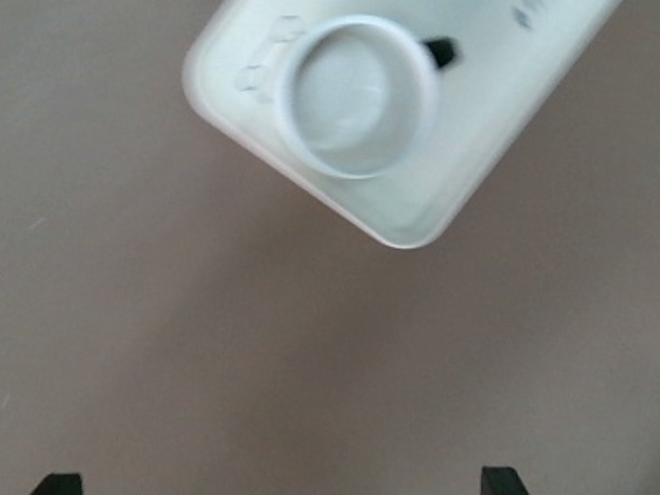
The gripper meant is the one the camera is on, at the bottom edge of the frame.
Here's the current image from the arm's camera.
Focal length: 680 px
Q1. Where is the cup at x=363, y=96 vertically relative to where my hand is pointing, in the wrist camera image, in cm?
A1. Roughly 13 centimetres up.

Q2. Looking at the gripper, is the cup at x=363, y=96 off to its left or its right?
A2. Right for the cup at x=363, y=96.

Q3. Tell me whether the jaws would still fall short of the cup at x=363, y=96 once pushed 16 centimetres along their axis. True or false?
A3. True

